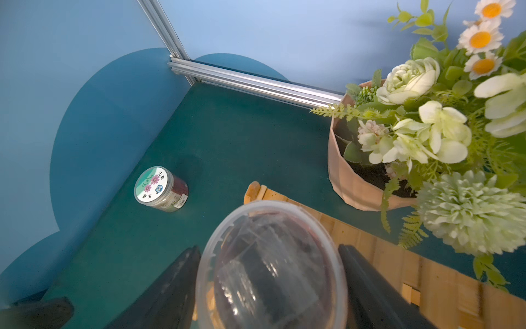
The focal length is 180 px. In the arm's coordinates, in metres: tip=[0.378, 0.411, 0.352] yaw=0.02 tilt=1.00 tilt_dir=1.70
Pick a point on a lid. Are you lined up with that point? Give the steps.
Lid: at (271, 275)
Spot straight below the gripper: (264, 259)
Error right in the picture ≈ 0.005 m
Error up in the picture ≈ -0.006 m
Picture right, in the arm's axes = (cos(yaw), sin(yaw)) = (cos(0.02), sin(0.02)) = (1.000, 0.020)
Picture up, in the arm's axes = (-sin(yaw), cos(yaw)) = (-0.020, 1.000)
Move = error right · picture right + error up · picture up = 0.005 · (1.000, 0.020) + (-0.006) · (-0.020, 1.000) = (0.005, -0.006) m
Target = tip + move = (0.378, 0.411) + (0.005, -0.006) = (0.383, 0.405) m
Length of the move = √(0.005² + (-0.006)²) = 0.008 m
Lined up (within 0.02 m)? 0.008 < 0.02, so yes
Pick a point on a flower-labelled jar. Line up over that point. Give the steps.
Flower-labelled jar: at (161, 190)
Spot straight below the gripper: (264, 259)
Error right in the picture ≈ -0.266 m
Error up in the picture ≈ 0.133 m
Picture right, in the arm's axes = (cos(yaw), sin(yaw)) = (cos(0.02), sin(0.02)) = (1.000, 0.020)
Picture up, in the arm's axes = (-sin(yaw), cos(yaw)) = (-0.020, 1.000)
Move = error right · picture right + error up · picture up = -0.266 · (1.000, 0.020) + 0.133 · (-0.020, 1.000) = (-0.269, 0.128) m
Target = tip + move = (0.378, 0.411) + (-0.269, 0.128) = (0.109, 0.539) m
Length of the move = √((-0.269)² + 0.128²) = 0.298 m
Lined up already (within 0.02 m)? 0.298 ≥ 0.02, so no
